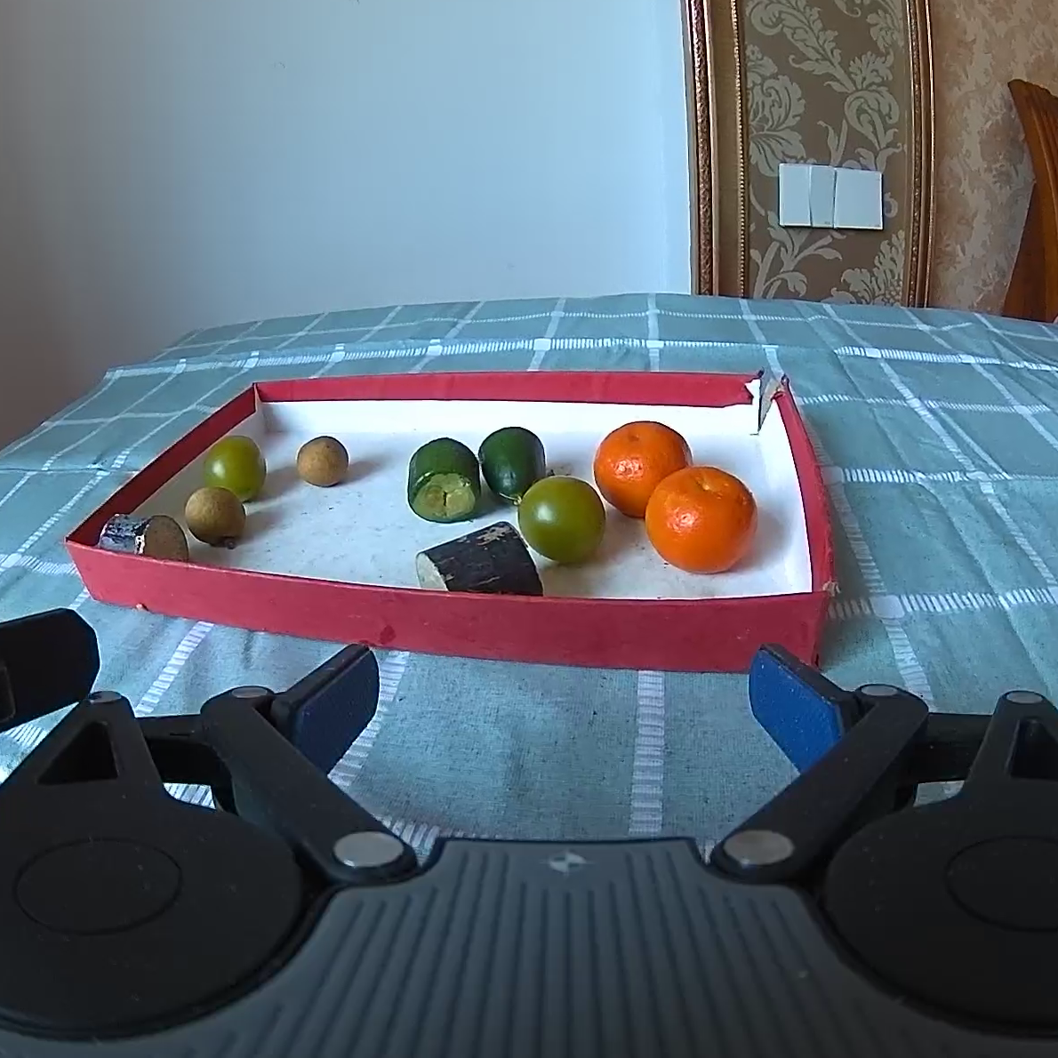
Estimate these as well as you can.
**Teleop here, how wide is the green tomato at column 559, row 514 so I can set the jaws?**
roughly 34 millimetres

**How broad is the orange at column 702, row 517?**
Looks like 43 millimetres.

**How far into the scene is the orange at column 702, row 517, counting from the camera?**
Estimated at 247 millimetres.

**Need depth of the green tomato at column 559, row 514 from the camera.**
Its depth is about 260 millimetres.

